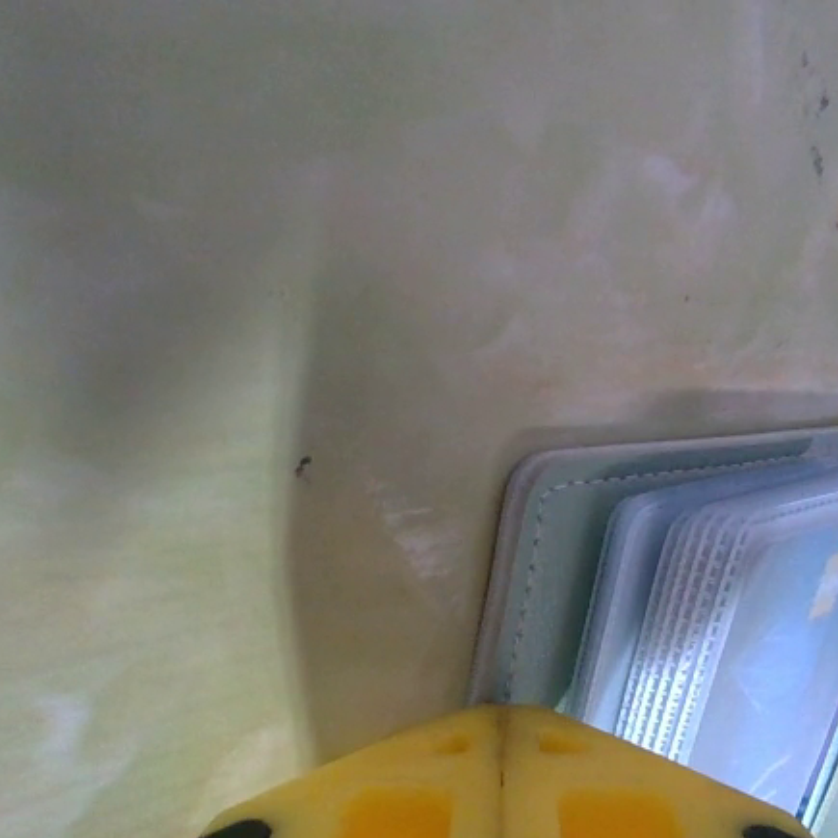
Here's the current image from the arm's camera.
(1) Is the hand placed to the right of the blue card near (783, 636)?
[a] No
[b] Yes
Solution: a
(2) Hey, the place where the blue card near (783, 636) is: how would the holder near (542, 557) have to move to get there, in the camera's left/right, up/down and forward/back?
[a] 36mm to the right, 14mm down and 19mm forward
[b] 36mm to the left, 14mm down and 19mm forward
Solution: a
